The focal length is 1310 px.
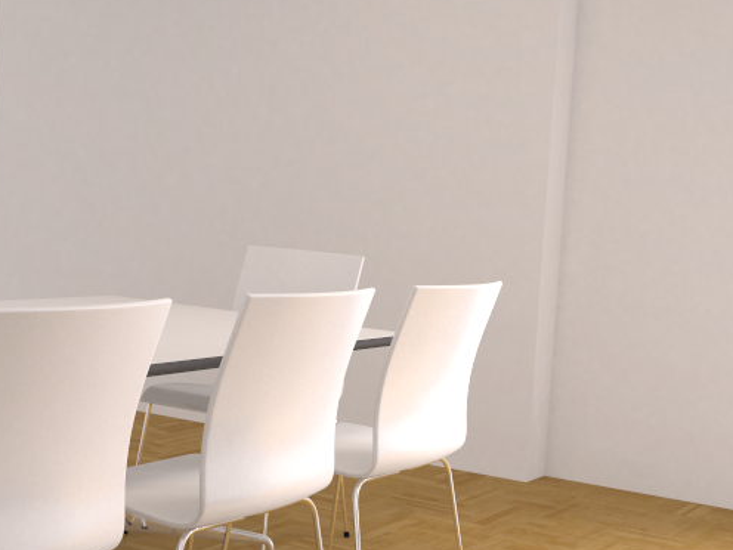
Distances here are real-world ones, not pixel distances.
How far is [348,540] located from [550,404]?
1495 millimetres

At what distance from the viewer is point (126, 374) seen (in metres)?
2.31

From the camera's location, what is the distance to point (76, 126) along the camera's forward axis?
6.67m

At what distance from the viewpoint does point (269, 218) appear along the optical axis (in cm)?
605

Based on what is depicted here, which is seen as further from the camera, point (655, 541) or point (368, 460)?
point (655, 541)

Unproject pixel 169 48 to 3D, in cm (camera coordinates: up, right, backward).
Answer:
(110, -96, -635)

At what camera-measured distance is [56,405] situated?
217 cm

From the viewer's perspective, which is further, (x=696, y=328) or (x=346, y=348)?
(x=696, y=328)

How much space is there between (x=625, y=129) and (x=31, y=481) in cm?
366

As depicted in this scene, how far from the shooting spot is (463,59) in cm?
551

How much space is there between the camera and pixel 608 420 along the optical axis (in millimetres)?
5399

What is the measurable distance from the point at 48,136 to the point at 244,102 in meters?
1.26

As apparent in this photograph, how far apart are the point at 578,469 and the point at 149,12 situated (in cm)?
301

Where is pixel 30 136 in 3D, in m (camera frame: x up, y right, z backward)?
(0.72, -1.74, -6.84)

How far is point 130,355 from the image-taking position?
229 cm

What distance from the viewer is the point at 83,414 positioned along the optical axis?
7.35ft

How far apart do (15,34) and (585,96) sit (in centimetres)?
316

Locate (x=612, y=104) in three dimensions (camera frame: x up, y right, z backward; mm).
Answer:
(705, 1016, -5359)

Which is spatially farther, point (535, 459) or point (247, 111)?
point (247, 111)

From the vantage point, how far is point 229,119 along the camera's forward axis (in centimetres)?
616

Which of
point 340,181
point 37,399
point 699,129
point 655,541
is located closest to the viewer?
point 37,399

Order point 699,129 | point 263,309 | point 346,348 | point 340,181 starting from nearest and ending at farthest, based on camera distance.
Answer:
point 263,309 → point 346,348 → point 699,129 → point 340,181

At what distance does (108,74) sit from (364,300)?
402 cm
